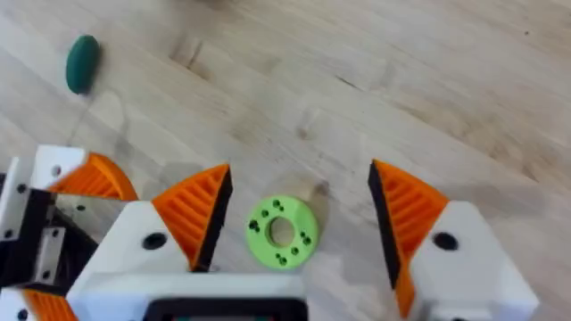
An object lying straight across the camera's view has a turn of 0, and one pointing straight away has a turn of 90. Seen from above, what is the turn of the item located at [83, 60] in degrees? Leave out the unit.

79

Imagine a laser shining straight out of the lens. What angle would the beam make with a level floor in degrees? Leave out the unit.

74

